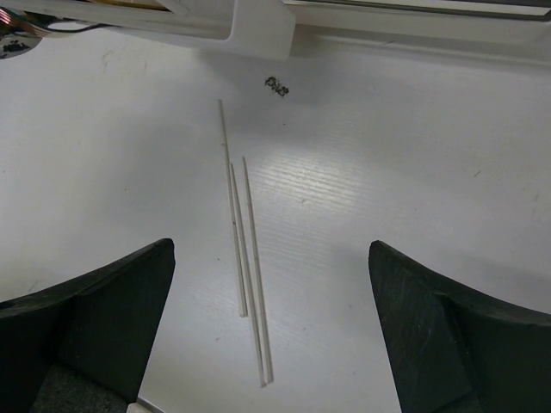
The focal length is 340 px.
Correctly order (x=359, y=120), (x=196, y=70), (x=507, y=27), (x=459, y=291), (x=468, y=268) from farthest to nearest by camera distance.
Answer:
(x=196, y=70) > (x=359, y=120) > (x=468, y=268) > (x=507, y=27) > (x=459, y=291)

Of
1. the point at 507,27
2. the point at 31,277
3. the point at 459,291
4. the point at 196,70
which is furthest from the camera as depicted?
the point at 31,277

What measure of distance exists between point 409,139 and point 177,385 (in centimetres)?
36.1

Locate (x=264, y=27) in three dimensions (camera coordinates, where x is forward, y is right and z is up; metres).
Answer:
(0.246, -0.013, 0.129)

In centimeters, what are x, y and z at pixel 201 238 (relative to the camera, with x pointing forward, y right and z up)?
(37.3, -9.1, -3.8)

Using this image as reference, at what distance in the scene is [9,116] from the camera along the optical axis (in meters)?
0.487

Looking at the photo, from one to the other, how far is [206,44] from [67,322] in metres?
0.212

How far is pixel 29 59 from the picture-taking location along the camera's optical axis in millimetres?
474

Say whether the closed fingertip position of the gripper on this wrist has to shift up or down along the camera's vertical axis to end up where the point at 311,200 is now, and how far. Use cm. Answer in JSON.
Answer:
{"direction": "up", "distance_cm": 2.3}

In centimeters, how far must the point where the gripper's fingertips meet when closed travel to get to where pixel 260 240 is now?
20.2

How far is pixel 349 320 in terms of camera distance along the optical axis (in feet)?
1.040

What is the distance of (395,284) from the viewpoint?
0.113 meters

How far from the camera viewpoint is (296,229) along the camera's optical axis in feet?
1.104

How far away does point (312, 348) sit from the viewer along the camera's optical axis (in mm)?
328

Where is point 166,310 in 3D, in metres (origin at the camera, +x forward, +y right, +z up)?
(0.387, -0.134, -0.122)

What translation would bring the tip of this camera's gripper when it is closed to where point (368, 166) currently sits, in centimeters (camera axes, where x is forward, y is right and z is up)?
(16.5, 8.6, 5.4)

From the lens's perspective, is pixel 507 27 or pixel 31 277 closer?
pixel 507 27

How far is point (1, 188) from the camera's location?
49.0 centimetres

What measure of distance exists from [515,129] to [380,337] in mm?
213

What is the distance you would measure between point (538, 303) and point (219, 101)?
13.76 inches

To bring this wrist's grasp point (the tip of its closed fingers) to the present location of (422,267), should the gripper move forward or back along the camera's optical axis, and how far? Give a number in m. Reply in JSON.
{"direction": "back", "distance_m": 0.042}

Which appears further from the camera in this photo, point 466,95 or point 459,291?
point 466,95

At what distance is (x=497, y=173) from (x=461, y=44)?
0.382 ft

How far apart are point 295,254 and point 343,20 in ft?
0.716

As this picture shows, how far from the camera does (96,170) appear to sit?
0.427 meters

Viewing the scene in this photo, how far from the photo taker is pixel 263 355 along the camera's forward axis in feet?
1.134

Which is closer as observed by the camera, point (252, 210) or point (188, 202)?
point (252, 210)
